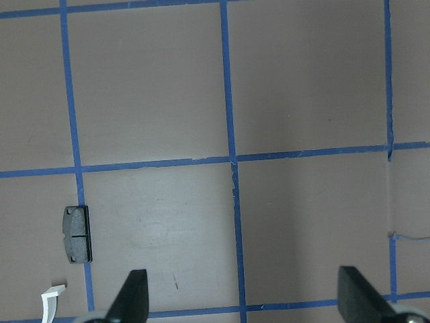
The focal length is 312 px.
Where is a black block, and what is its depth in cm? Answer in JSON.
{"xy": [77, 233], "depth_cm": 47.7}
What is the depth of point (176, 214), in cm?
48.5
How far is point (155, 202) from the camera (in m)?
0.484
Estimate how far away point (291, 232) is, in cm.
48.7
